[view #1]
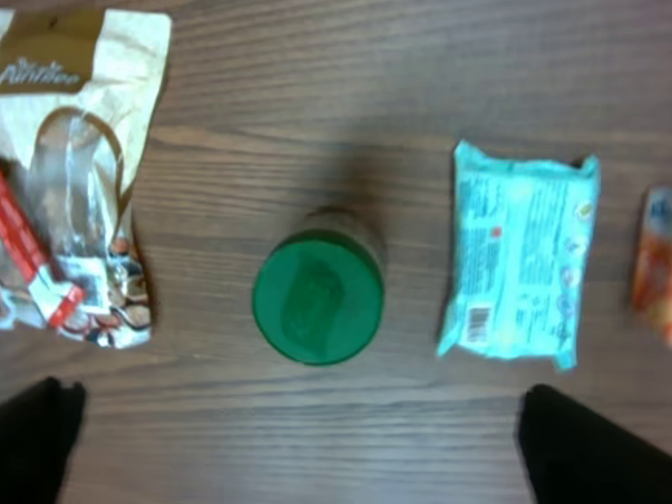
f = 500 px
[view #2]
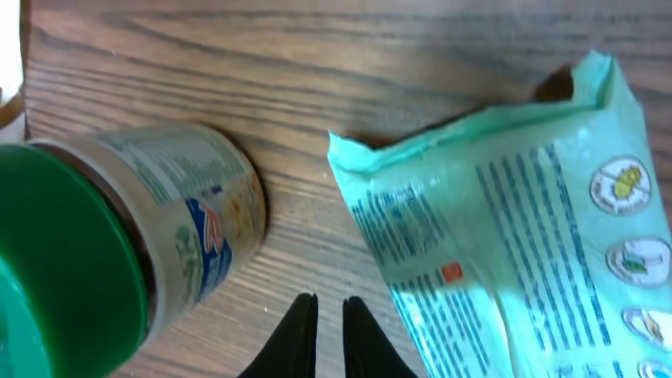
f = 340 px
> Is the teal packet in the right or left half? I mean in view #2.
right
